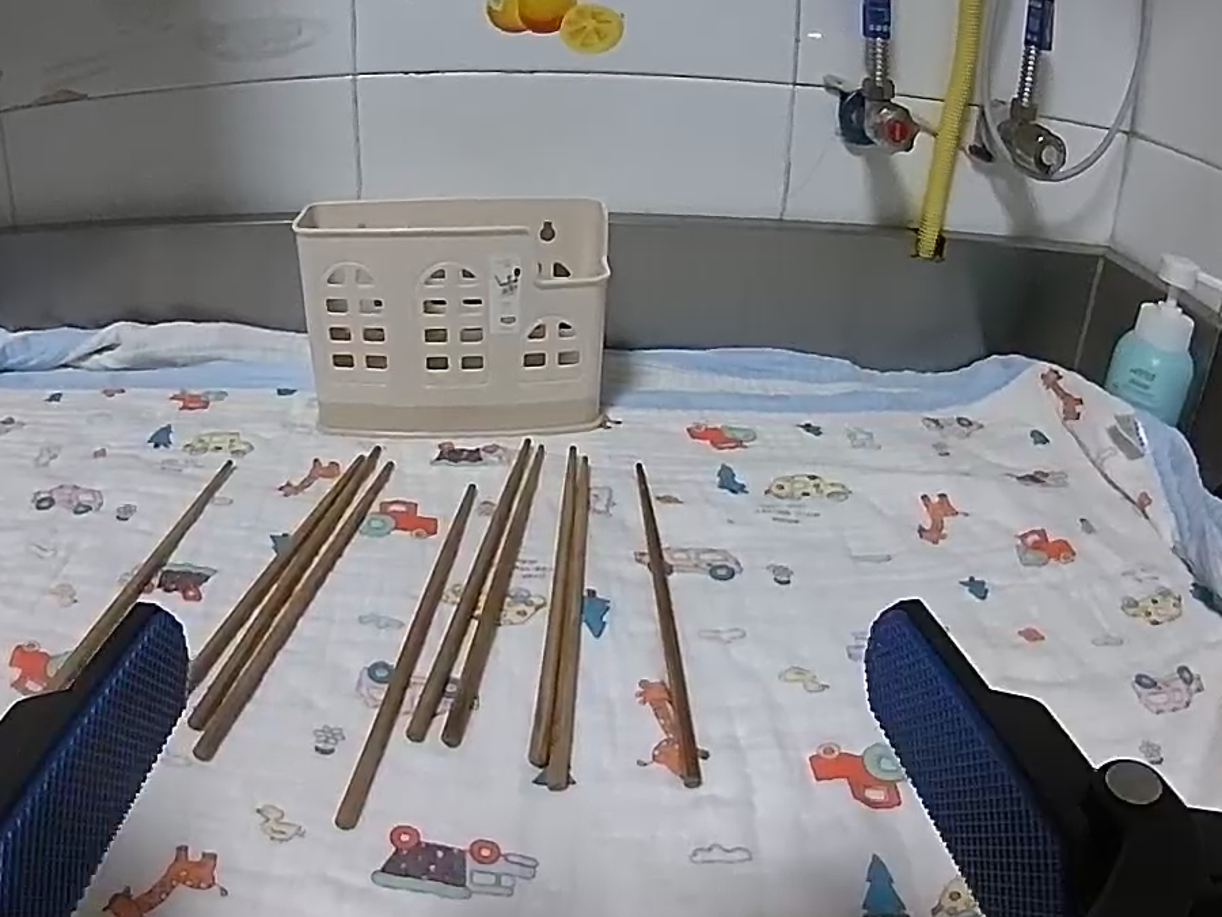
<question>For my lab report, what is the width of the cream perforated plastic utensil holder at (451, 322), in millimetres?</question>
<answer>186 mm.</answer>
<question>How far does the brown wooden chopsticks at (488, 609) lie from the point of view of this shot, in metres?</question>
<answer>0.394 m.</answer>
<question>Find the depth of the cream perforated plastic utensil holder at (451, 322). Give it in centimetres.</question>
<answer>51.5 cm.</answer>
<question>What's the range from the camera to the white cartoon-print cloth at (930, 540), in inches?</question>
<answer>17.1 in.</answer>
